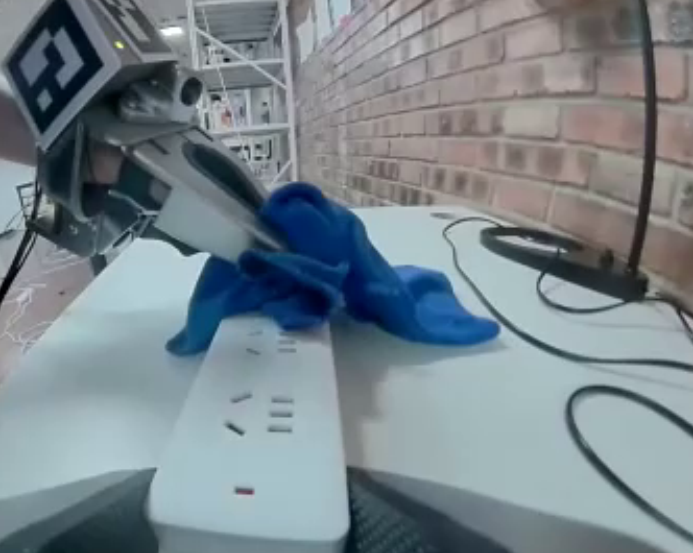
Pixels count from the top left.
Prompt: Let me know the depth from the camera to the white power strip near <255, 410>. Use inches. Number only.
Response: 4.1

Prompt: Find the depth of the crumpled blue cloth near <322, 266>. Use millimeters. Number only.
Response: 164

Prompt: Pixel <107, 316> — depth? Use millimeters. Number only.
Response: 197

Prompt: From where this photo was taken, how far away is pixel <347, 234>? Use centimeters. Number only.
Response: 18.0

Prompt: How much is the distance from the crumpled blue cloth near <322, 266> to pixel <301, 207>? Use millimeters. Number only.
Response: 33

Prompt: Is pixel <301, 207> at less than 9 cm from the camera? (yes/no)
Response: No

